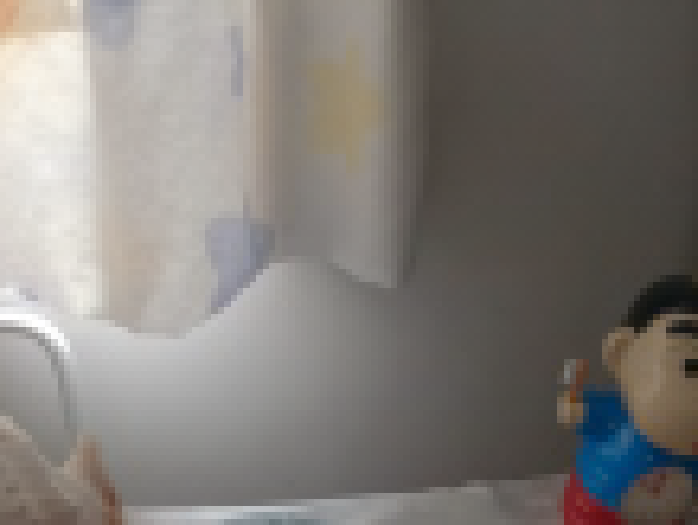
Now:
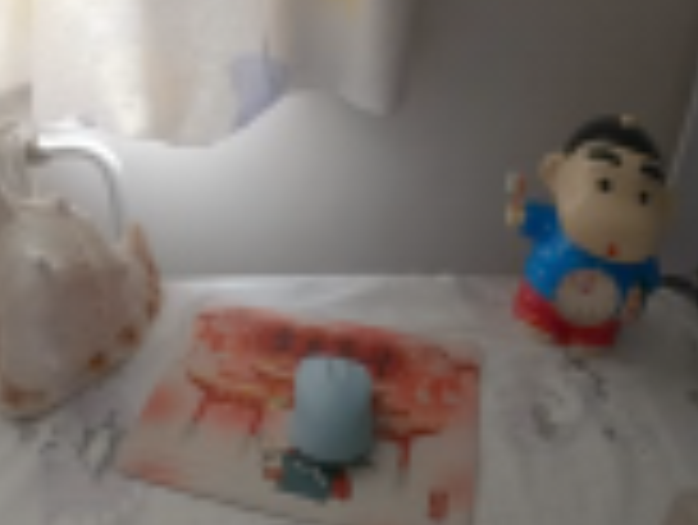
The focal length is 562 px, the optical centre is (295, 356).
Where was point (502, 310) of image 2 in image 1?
[550, 522]
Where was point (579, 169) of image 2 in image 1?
[654, 349]
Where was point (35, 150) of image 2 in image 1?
out of view
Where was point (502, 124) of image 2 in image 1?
[519, 290]
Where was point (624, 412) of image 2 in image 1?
out of view
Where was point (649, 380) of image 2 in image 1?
out of view
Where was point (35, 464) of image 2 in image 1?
out of view
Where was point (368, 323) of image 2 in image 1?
out of view
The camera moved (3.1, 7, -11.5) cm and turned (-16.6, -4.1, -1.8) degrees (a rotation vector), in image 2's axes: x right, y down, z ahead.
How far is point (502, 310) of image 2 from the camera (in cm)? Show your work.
Same point in image 1: (550, 522)
Lens distortion: too large to triangulate
Depth by eye ≈ 54.0 cm
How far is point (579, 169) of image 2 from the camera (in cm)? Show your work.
Same point in image 1: (654, 349)
Lens distortion: too large to triangulate
Depth by eye ≈ 40.2 cm
